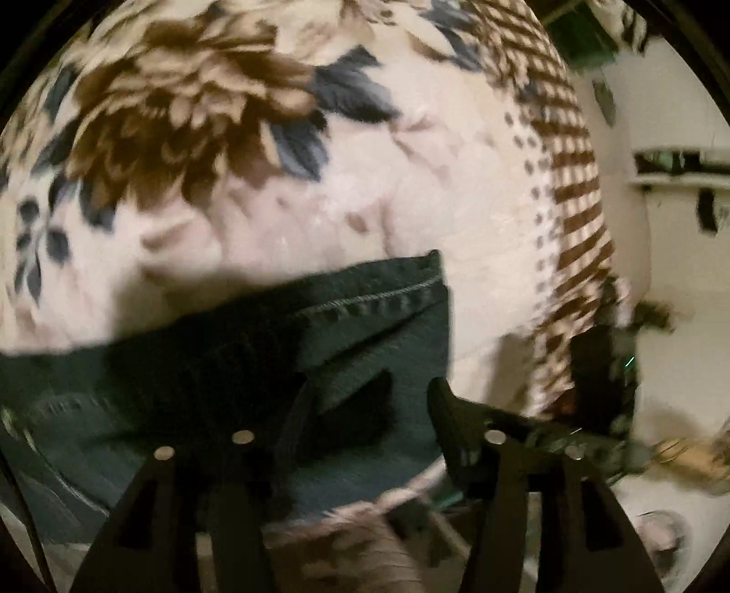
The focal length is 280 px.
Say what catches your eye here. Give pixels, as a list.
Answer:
- floral blanket (411, 183)
- dark pants (374, 329)

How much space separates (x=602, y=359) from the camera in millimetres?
144
